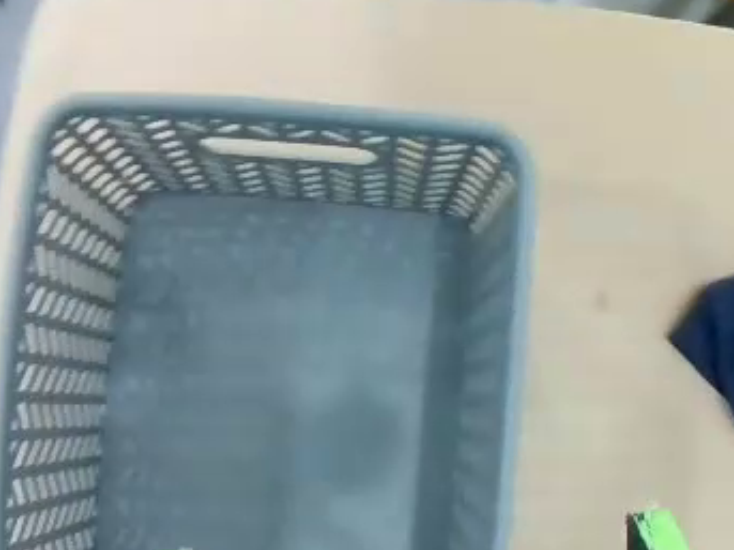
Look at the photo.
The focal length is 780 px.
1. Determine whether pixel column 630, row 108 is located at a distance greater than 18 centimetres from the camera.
Yes
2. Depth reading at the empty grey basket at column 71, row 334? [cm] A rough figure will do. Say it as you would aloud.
Thirty-eight centimetres
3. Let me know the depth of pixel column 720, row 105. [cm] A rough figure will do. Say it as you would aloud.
Forty-five centimetres
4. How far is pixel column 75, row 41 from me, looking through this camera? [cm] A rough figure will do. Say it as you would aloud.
Forty-seven centimetres
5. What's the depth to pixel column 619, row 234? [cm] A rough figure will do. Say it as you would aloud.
Forty-four centimetres
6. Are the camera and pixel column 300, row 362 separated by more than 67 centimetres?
No
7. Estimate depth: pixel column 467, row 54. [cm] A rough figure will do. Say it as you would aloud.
Forty-six centimetres
